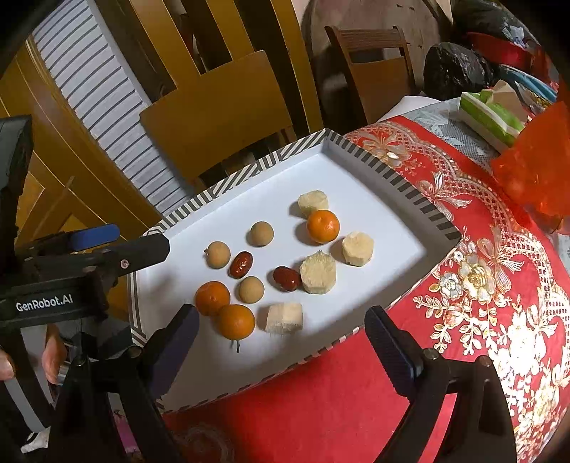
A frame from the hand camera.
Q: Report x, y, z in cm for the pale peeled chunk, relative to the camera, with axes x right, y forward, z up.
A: (0.2, 16.5, -5.6)
